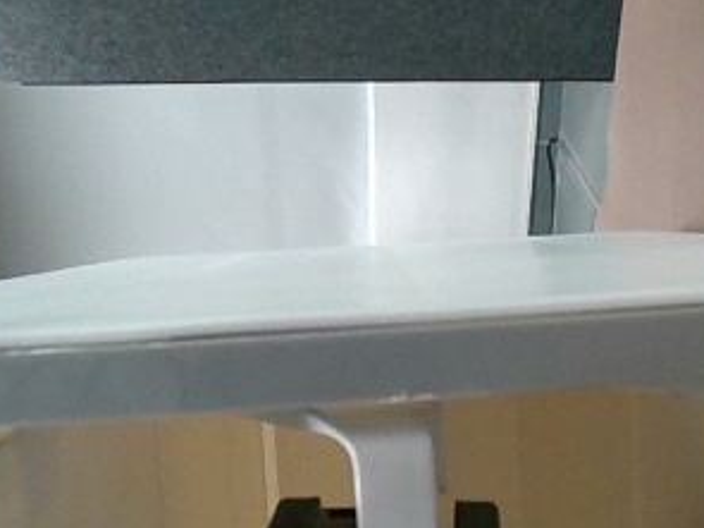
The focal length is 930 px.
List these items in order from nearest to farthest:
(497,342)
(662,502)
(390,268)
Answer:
(497,342)
(662,502)
(390,268)

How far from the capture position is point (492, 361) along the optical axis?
12.9 cm

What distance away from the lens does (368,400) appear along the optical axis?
12.9 cm

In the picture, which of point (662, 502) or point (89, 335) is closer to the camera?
point (89, 335)

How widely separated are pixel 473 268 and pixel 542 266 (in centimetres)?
1.7

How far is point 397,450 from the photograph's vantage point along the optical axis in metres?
0.13

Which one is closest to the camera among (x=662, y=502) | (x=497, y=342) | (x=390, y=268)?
(x=497, y=342)

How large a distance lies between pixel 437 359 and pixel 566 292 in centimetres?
2.8

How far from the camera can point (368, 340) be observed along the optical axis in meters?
0.13

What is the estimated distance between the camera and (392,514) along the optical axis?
0.14 meters

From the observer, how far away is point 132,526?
21.5cm

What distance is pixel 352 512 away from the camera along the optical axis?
211 mm

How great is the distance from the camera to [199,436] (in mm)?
295

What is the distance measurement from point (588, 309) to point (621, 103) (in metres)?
0.46

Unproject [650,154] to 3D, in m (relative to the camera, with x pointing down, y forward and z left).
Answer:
(-0.062, 0.510, -0.169)

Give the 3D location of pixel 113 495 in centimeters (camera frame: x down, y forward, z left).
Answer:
(4.9, 20.1, 5.0)

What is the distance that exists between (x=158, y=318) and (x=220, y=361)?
0.049 ft

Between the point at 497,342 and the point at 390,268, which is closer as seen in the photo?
the point at 497,342

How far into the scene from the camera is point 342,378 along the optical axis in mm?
129

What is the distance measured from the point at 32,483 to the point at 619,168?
0.48 metres

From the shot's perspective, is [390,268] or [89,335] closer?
[89,335]

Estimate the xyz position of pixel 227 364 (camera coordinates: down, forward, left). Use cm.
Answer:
(1.4, 12.9, 1.7)

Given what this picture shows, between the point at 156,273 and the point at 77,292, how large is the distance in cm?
7.6
